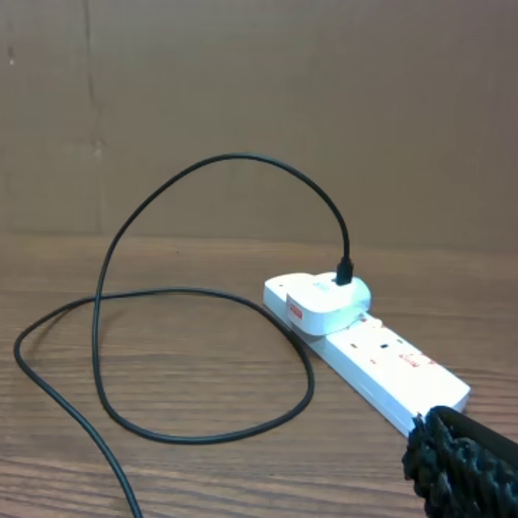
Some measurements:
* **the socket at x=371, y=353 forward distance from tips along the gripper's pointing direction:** 234 mm
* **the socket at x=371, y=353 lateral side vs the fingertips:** Right
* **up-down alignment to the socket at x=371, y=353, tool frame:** Down 152 mm
